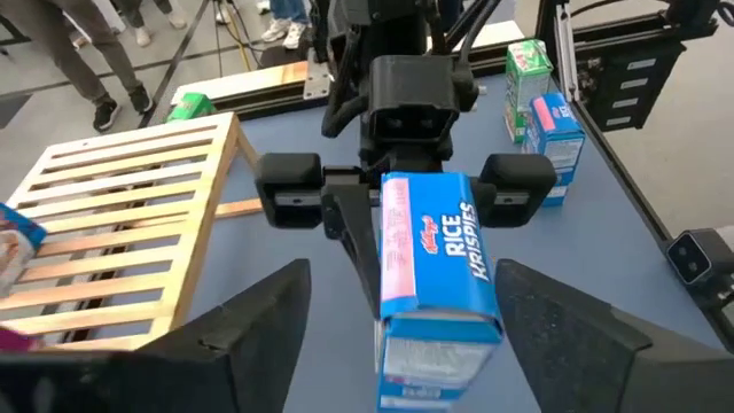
estimated depth of the surface at column 163, row 109 (mm):
2424
greater camera distance (the surface at column 671, row 298, the surface at column 225, row 56):
surface at column 225, row 56
the surface at column 579, row 286 z-depth (mm):
417
further back: the surface at column 602, row 64 or the surface at column 567, row 201:
surface at column 602, row 64
the surface at column 243, row 302 distance from lens (mm):
76
